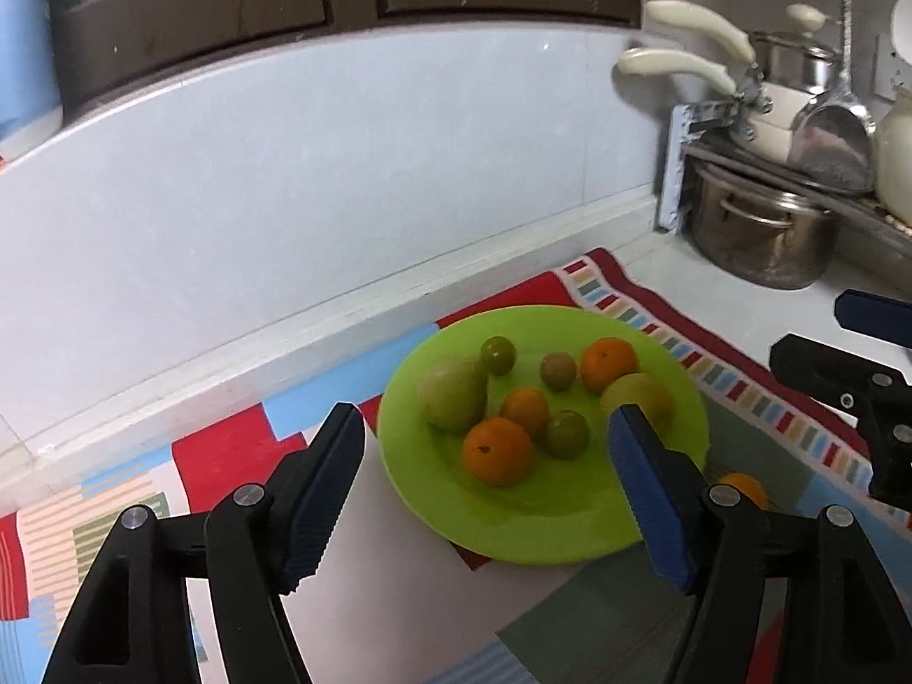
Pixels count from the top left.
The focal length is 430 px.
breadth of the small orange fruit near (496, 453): 4.0 centimeters
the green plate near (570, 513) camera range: 22.1 centimeters
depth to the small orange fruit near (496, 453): 22.8 centimeters
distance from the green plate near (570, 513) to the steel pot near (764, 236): 34.7 centimeters
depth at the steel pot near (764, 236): 38.0 centimeters
